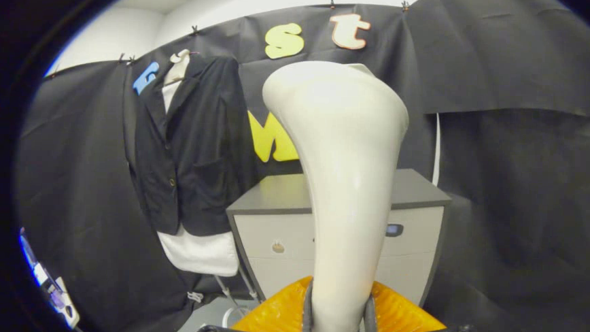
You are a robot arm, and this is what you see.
farther item, pixel (257, 197) vs the grey cabinet at pixel (407, 243) ... Pixel (257, 197)
pixel (366, 49) to pixel (198, 154) depth separation ... 0.285 metres
pixel (338, 320) depth ... 0.084 metres
range to pixel (304, 59) ... 0.949 metres
